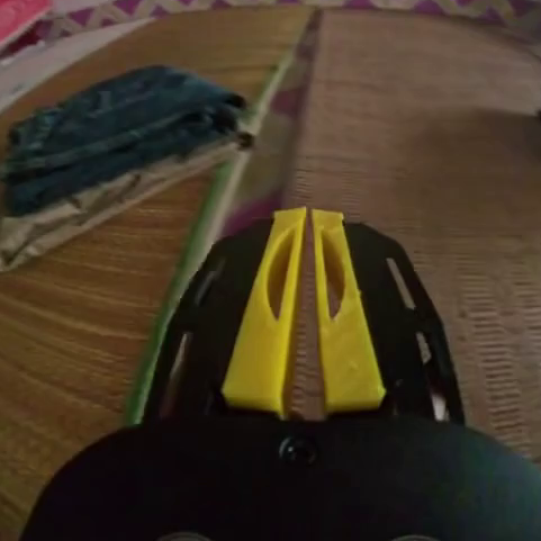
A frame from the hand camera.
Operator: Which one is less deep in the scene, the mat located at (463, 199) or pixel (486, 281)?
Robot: Pixel (486, 281)
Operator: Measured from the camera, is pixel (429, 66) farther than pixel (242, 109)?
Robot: Yes
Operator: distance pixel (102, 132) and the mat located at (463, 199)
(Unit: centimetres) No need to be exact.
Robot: Approximately 58 cm
